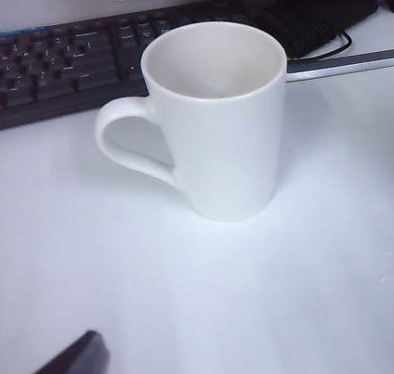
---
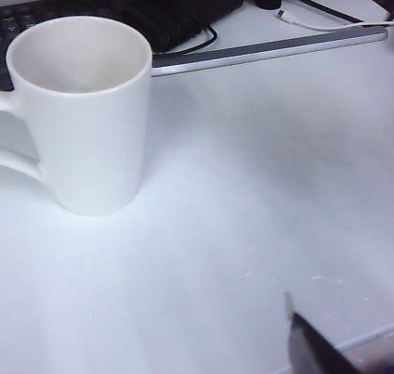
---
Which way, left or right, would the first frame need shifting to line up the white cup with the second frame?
left

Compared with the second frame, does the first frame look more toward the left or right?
left

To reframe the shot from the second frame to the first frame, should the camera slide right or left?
left

